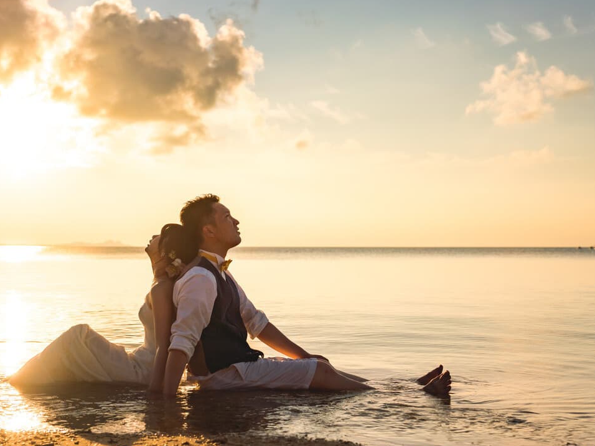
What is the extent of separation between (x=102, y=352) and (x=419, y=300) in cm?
1788

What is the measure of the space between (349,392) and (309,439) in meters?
2.64

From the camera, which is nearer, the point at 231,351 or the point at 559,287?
the point at 231,351

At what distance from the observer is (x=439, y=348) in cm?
1396

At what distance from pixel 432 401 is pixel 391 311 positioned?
12.8 metres

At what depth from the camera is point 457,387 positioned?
394 inches

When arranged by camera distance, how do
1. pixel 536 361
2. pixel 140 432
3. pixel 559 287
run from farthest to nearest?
pixel 559 287, pixel 536 361, pixel 140 432

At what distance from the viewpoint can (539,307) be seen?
2305 cm

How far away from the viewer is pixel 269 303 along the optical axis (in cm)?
2460

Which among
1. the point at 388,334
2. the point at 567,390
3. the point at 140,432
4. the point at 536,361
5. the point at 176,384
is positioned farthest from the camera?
the point at 388,334

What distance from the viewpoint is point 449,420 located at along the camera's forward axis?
7826 millimetres

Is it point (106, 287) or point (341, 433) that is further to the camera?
point (106, 287)

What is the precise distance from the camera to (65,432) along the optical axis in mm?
6750

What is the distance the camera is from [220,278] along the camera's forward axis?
327 inches

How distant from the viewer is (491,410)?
8455 millimetres

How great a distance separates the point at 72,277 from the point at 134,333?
3100 cm

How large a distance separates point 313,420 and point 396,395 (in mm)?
1857

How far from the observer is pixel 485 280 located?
4079 cm

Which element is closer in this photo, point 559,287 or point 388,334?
point 388,334

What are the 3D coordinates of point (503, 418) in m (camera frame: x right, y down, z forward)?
(2.29, 2.20, 8.01)

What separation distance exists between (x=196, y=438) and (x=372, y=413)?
2380mm

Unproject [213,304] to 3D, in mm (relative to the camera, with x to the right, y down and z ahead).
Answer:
(-1014, 976, 8118)

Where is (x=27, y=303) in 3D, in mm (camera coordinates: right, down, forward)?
(-9609, 2873, 23535)
